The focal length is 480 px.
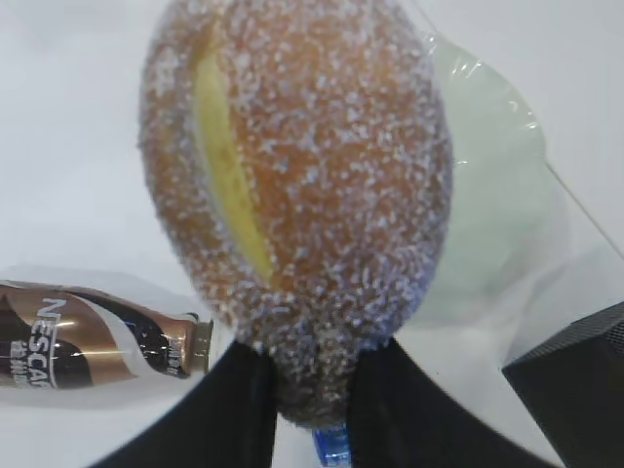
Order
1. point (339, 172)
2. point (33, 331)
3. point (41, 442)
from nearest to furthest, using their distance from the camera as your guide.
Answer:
point (339, 172) → point (33, 331) → point (41, 442)

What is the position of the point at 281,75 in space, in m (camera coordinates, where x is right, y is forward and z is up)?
(-0.006, 0.083, 0.024)

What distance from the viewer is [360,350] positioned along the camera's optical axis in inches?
3.55

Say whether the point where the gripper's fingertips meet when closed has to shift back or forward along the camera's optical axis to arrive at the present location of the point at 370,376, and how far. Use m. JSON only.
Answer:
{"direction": "back", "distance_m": 0.034}

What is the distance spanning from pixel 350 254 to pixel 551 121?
413 mm

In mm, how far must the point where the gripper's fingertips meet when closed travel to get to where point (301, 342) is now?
34

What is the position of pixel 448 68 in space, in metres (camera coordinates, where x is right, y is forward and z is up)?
(0.109, 0.389, 0.119)

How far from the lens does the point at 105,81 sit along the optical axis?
403mm

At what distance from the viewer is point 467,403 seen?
313mm

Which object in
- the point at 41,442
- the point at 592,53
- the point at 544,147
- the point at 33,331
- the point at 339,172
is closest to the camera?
the point at 339,172

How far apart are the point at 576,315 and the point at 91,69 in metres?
0.428

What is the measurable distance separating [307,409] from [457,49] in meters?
0.357

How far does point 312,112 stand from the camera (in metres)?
0.082

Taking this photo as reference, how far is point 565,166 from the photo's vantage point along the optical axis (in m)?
0.408

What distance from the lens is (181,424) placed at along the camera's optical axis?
0.222ft

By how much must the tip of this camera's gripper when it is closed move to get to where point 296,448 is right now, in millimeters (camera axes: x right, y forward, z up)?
(-9, 169, -115)

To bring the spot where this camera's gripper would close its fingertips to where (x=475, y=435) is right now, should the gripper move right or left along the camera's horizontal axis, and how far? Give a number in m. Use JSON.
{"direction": "right", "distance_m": 0.023}

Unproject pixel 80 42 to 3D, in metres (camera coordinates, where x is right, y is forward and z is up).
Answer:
(-0.203, 0.420, 0.151)

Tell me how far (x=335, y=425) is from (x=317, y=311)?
0.032m

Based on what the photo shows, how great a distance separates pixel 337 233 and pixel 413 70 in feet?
0.110

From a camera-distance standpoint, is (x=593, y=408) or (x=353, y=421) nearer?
(x=353, y=421)

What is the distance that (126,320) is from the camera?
26.8cm

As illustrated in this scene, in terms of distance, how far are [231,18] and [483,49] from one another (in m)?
0.434

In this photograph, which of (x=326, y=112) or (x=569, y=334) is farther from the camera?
(x=569, y=334)

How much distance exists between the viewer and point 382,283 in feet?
0.279

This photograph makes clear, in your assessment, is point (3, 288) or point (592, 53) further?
point (592, 53)

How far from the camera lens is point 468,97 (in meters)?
0.385
